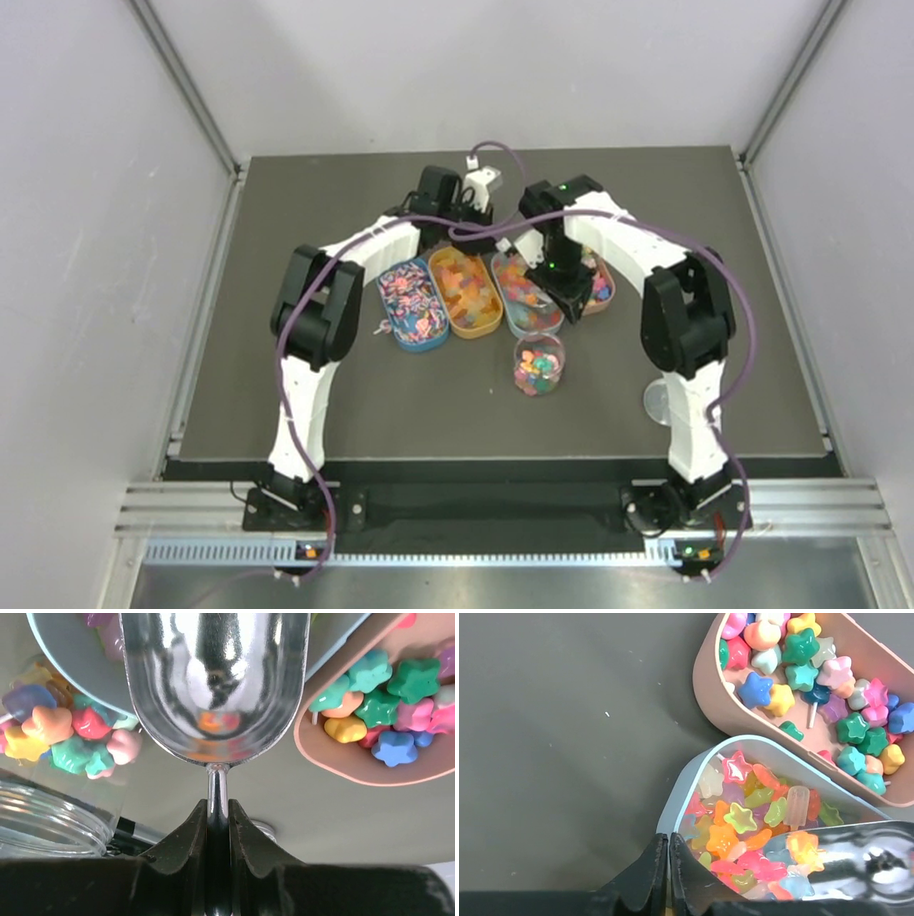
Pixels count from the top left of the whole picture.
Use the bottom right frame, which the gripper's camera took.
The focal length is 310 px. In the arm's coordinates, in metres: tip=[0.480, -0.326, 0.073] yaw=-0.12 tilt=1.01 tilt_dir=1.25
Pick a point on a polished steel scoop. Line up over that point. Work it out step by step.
Polished steel scoop: pixel (874, 855)
Spot straight below the gripper: (646, 840)
Error right in the picture: about 0.139 m
Error up in the picture: about -0.011 m
Picture right, in the arm's axes = (cos(yaw), sin(yaw)) = (cos(-0.12), sin(-0.12)) = (0.993, -0.120)
Picture up, in the arm's axes = (-sin(yaw), cos(yaw)) = (0.120, 0.993)
Move = error right * picture right + error up * picture up = 0.139 * (0.993, -0.120) + (-0.011) * (0.120, 0.993) = (0.137, -0.028) m
New position = tip + move = (0.480, -0.326) + (0.137, -0.028) = (0.617, -0.354) m
Length of the move = sqrt(0.137^2 + (-0.028)^2) = 0.140 m
Lined up before the move (within 0.02 m)? 0.140 >= 0.02, so no
